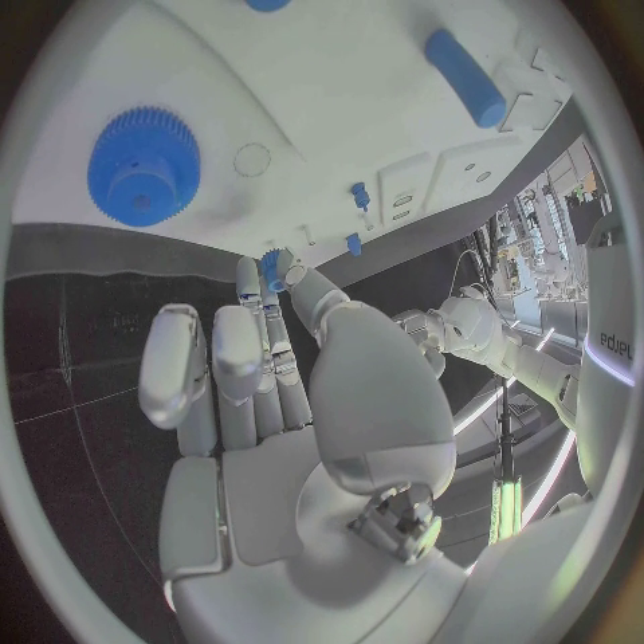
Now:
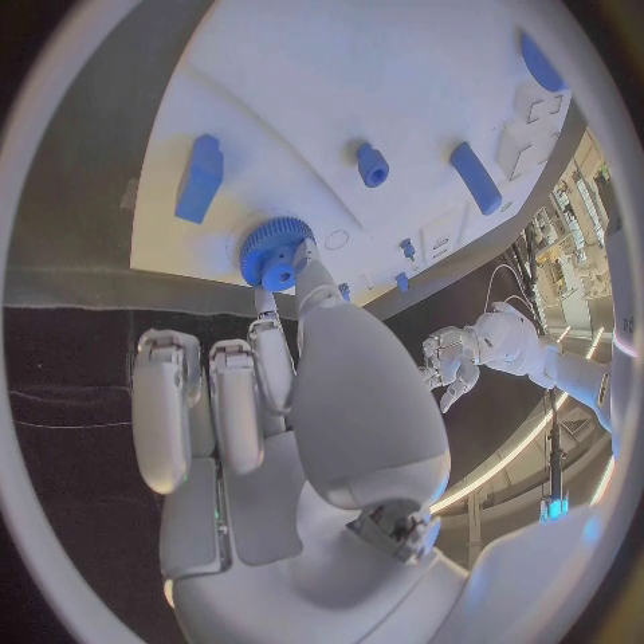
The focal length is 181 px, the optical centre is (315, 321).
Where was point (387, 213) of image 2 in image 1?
[323, 118]
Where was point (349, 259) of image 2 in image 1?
[279, 198]
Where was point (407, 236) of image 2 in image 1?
[360, 179]
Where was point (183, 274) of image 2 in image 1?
[58, 218]
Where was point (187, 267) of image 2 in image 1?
[60, 208]
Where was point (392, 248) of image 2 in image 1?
[340, 192]
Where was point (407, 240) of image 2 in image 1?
[360, 185]
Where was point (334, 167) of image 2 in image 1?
[214, 10]
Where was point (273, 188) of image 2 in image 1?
[136, 71]
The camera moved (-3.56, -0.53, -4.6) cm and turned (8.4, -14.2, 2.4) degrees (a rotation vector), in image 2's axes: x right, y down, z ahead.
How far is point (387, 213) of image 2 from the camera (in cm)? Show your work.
Same point in image 1: (323, 118)
Lens distortion: too large to triangulate
Depth by eye ≈ 12.3 cm
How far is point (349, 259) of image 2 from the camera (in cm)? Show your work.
Same point in image 1: (279, 198)
Lens distortion: too large to triangulate
Depth by eye ≈ 19.7 cm
